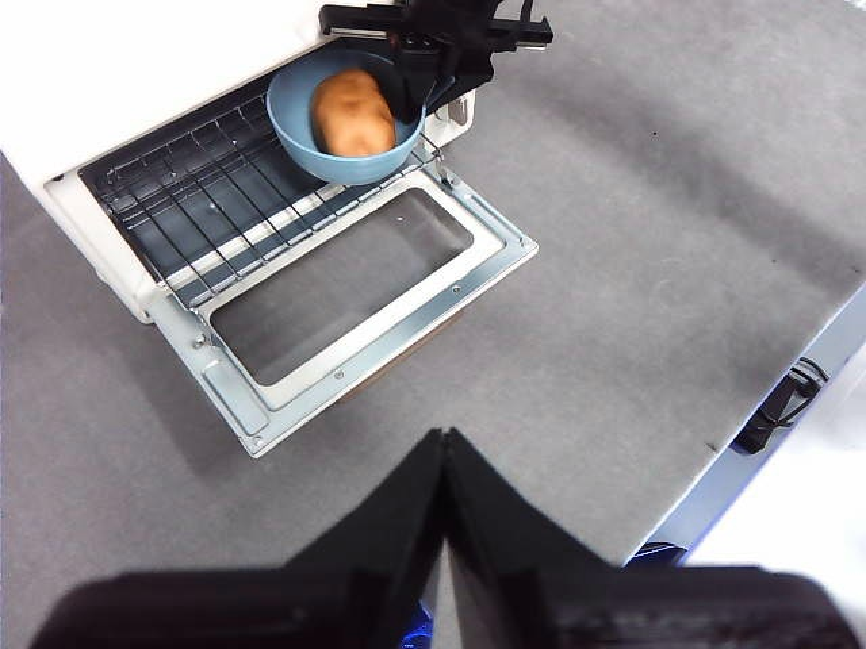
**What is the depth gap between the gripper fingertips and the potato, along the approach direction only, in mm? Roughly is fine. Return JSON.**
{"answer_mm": 388}

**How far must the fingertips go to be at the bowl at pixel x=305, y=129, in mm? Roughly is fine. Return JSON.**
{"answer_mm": 431}

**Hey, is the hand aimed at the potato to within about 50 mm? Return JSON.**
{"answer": false}

